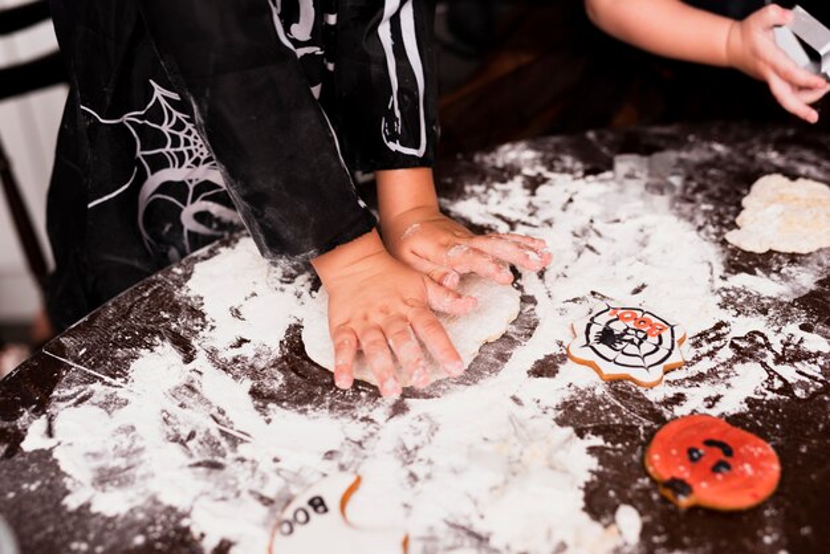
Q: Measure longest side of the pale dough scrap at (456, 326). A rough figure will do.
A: My estimate is 16 cm.
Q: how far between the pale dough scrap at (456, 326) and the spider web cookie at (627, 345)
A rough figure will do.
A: Straight line: 12 cm.
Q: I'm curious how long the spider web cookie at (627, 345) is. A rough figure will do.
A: It measures roughly 8 cm.
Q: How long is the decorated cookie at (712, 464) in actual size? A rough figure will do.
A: Roughly 8 cm.
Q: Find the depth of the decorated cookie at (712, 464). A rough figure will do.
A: Close to 74 cm.
